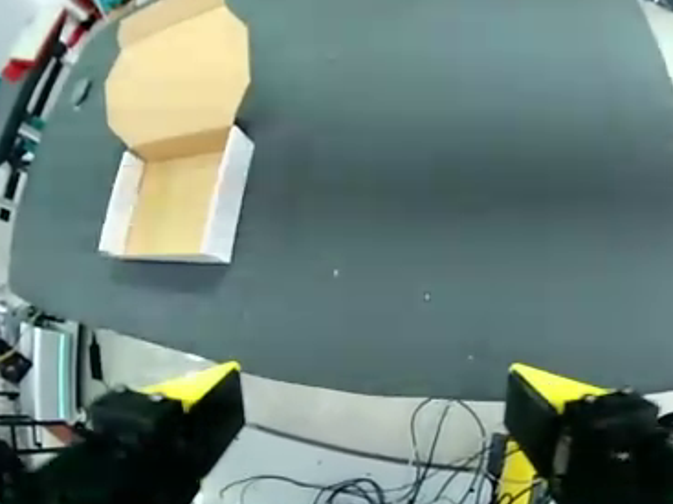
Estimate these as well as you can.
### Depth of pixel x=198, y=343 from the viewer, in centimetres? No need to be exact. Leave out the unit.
39

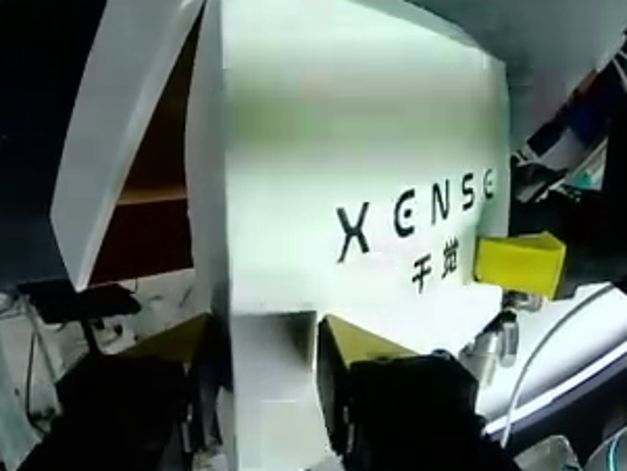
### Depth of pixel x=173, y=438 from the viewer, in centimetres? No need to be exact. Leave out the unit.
7

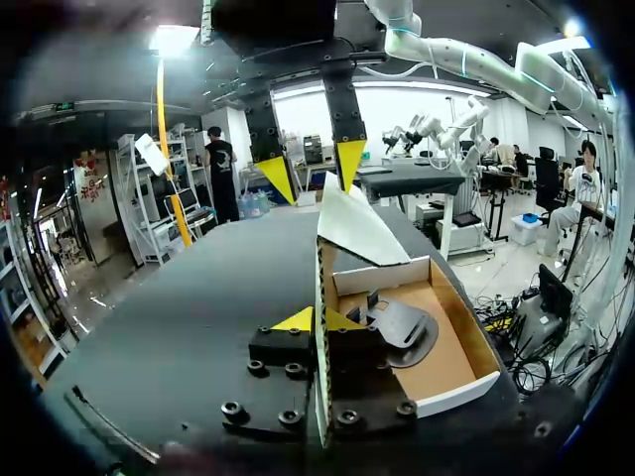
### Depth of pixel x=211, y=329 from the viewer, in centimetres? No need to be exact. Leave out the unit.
25

